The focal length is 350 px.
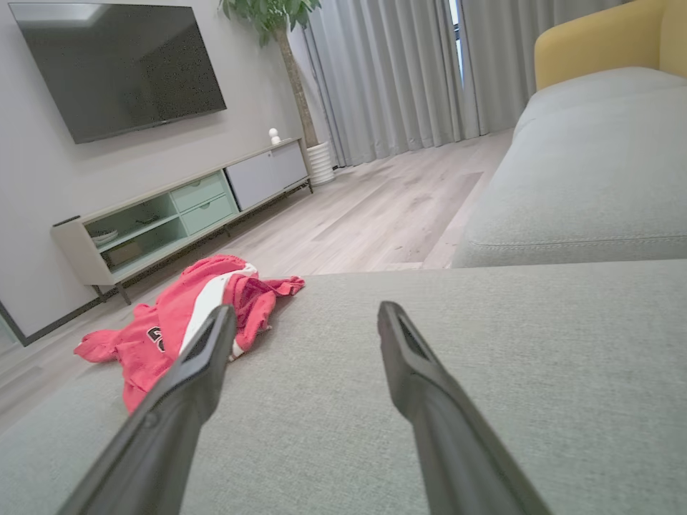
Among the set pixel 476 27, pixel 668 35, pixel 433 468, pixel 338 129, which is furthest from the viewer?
pixel 338 129

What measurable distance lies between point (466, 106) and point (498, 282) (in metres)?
3.393

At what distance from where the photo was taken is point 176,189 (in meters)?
2.050

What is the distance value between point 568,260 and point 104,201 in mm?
2323

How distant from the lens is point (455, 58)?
127.78 inches

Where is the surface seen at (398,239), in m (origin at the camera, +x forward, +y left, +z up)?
(1.590, -0.237, 0.073)

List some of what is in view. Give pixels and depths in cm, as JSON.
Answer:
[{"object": "garment", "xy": [179, 322], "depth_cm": 35.0}]

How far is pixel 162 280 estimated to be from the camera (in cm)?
202.4

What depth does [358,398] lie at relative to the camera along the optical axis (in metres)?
0.256

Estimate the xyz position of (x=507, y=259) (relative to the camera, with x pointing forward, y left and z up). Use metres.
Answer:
(0.541, -0.234, -0.004)

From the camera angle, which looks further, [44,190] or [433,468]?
[44,190]

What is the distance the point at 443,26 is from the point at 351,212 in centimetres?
204.9

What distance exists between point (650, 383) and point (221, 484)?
270 mm

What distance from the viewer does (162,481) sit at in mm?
56

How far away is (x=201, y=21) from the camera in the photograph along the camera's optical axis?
2.653 meters

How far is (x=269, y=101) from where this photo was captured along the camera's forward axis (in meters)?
3.256

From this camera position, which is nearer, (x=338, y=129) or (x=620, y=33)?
(x=620, y=33)

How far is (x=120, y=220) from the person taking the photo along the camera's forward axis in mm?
1989
